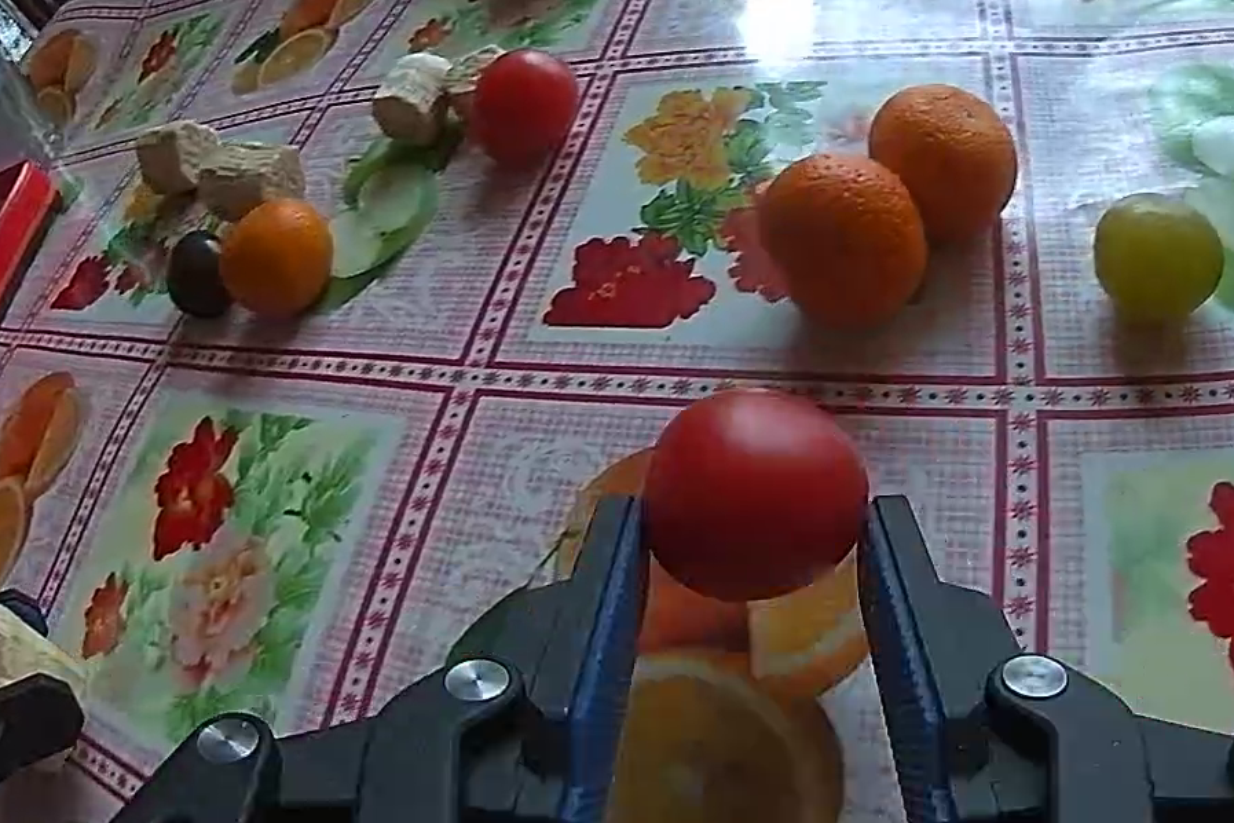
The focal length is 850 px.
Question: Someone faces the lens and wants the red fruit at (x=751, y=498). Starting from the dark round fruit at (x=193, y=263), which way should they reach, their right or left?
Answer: left

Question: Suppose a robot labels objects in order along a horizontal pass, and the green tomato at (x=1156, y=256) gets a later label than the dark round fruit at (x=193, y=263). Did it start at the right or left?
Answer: left

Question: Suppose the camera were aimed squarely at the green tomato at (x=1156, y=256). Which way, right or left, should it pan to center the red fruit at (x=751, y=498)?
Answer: left

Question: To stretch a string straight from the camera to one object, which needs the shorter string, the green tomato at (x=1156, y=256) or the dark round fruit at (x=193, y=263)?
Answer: the green tomato

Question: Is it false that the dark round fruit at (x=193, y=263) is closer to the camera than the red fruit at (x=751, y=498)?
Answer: yes

